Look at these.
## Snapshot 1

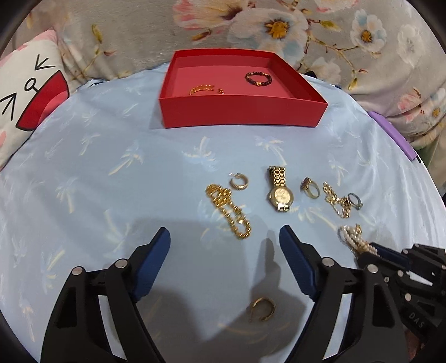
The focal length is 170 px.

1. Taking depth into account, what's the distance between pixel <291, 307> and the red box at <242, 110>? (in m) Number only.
0.222
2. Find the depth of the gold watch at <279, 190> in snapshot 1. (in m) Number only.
0.156
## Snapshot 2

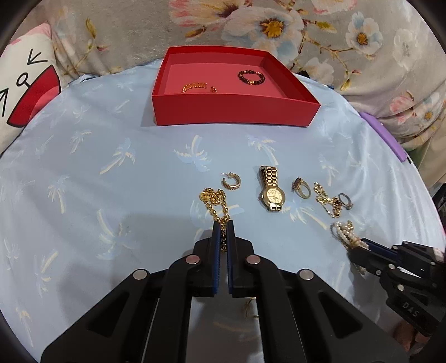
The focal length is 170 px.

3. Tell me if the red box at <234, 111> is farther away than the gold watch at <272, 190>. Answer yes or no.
yes
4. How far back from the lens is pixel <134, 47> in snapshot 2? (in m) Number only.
0.304
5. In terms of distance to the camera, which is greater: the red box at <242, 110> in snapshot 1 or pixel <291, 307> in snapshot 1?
red box at <242, 110> in snapshot 1
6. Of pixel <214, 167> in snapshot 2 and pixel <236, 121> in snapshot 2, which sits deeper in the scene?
pixel <236, 121> in snapshot 2
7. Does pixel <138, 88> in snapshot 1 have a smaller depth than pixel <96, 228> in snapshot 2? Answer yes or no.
no
